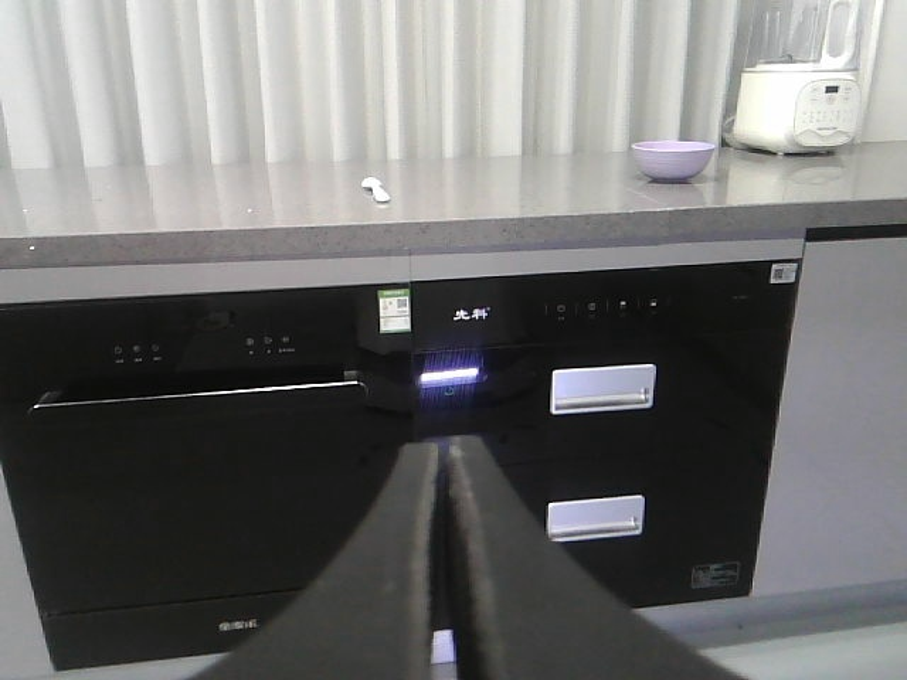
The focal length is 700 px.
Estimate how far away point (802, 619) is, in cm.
130.2
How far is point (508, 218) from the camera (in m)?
0.95
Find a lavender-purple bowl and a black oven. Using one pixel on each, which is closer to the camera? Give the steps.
Lavender-purple bowl: pixel (669, 159), depth ~ 113.4 cm
Black oven: pixel (200, 445), depth ~ 100.9 cm
Compare the depths: 100.9 < 113.4
Closer to the camera: black oven
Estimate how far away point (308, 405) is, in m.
1.00
